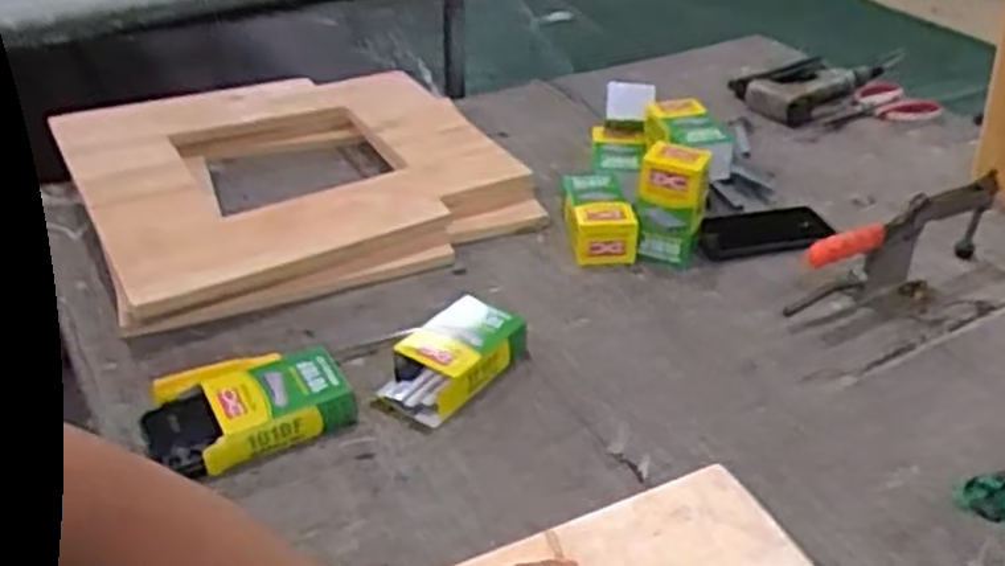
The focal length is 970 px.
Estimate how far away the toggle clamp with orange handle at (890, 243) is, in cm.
100.6
